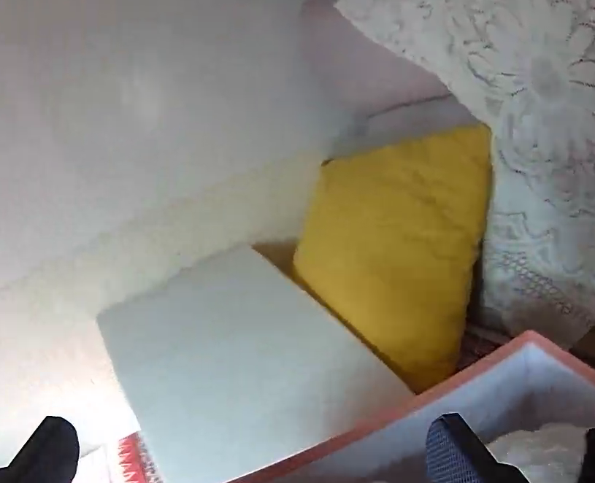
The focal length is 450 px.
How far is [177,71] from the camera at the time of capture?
731 mm

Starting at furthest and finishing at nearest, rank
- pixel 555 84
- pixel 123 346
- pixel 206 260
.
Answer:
pixel 206 260 > pixel 123 346 > pixel 555 84

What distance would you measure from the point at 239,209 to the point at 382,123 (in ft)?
0.999

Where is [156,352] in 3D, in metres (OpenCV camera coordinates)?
(-0.201, 0.157, 0.607)

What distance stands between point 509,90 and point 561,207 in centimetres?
14.7

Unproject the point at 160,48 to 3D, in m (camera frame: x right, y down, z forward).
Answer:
(-0.230, -0.346, 0.713)

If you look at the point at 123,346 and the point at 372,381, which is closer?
the point at 372,381

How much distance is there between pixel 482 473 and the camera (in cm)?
8.3

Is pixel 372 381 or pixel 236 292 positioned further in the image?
pixel 236 292

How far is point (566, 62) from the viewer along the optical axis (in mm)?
381

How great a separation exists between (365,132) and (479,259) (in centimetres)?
36.1

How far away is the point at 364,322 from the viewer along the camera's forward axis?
1.937 feet

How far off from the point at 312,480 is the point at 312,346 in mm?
254

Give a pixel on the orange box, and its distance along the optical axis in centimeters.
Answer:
[482,377], 36.8 centimeters

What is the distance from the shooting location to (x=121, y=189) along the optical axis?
0.701 meters

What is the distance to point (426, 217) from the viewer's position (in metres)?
0.583

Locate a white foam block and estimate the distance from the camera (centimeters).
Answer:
(233, 341), 60.5 centimeters

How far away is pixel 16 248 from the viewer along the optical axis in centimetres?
62.0

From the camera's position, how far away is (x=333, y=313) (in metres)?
0.640

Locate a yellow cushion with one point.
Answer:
(401, 238)
